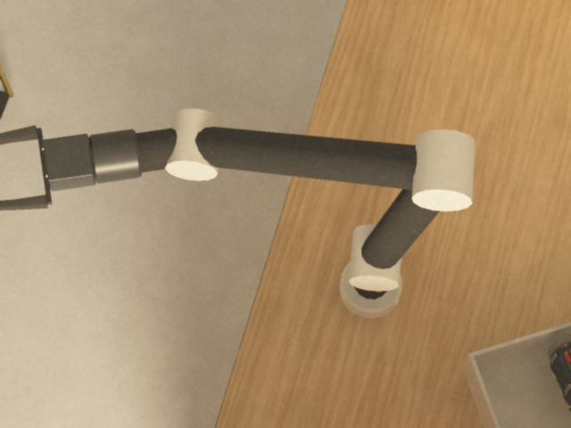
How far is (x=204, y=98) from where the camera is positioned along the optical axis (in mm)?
2860

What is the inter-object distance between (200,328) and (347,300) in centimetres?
76.6

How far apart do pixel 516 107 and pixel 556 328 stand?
1.180ft

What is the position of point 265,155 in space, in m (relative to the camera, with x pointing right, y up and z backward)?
(-0.023, 0.068, -1.707)

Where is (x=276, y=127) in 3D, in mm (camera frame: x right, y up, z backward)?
(-18, 169, -2840)

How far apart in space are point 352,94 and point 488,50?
0.212 metres

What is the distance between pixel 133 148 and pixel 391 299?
1.425ft

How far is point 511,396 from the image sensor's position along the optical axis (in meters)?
1.966

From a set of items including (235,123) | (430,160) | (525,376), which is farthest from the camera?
(235,123)

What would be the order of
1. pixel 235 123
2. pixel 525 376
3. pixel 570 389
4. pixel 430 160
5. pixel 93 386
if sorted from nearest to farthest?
pixel 430 160
pixel 570 389
pixel 525 376
pixel 93 386
pixel 235 123

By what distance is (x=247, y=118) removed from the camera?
9.338 ft

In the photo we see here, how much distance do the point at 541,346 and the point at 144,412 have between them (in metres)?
0.913

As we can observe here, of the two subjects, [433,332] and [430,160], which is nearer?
[430,160]

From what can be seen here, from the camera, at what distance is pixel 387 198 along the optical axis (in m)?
2.066

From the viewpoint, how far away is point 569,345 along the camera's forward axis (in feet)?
6.171

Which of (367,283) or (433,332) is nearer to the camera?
(367,283)

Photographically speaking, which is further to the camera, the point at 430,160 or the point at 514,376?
the point at 514,376

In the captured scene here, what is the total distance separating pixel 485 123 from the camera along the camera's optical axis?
210.4 centimetres

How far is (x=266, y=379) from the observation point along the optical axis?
77.84 inches

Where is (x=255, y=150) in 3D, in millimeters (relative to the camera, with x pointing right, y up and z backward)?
(-35, 75, -1716)

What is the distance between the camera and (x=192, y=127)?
1783 millimetres

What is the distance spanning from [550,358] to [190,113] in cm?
56.9

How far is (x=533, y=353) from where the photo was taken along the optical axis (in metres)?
1.986
